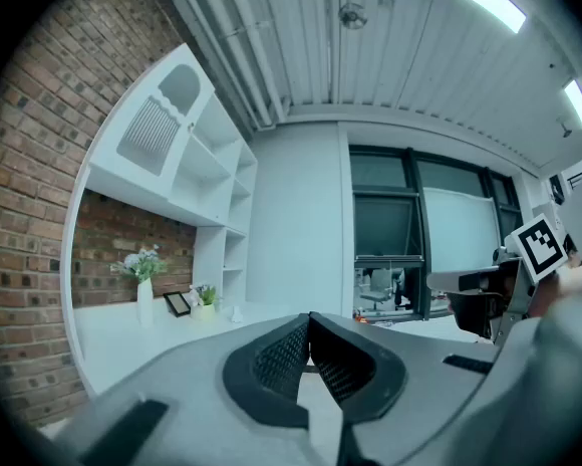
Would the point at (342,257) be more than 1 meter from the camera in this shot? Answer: yes
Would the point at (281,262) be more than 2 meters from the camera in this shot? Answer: no
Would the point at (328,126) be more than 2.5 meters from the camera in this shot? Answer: no
